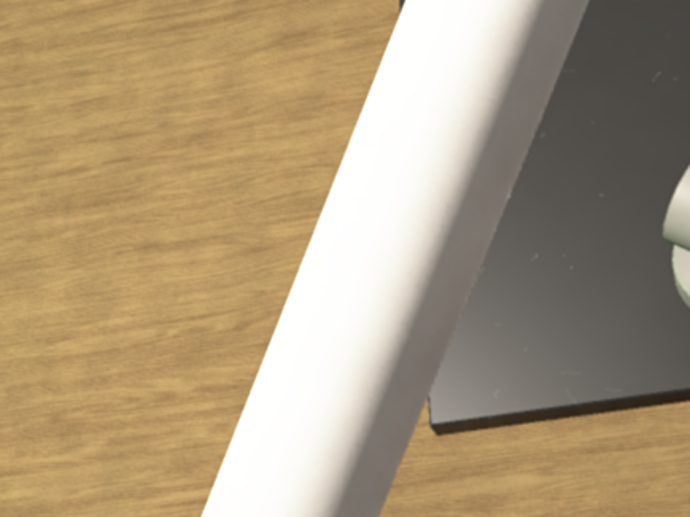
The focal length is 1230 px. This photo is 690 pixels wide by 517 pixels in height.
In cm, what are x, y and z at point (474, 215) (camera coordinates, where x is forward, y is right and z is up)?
(35.4, 3.8, 1.2)

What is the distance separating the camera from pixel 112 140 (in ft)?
6.509

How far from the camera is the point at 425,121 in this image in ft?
1.140

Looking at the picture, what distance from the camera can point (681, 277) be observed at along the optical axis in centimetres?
90.0

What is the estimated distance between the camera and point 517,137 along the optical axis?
0.355 metres

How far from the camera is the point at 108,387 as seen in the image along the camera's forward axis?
1.807 metres

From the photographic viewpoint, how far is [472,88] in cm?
34.5

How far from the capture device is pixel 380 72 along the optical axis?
367 mm

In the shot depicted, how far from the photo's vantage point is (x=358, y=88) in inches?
74.46

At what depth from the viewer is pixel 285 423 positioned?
0.361 meters
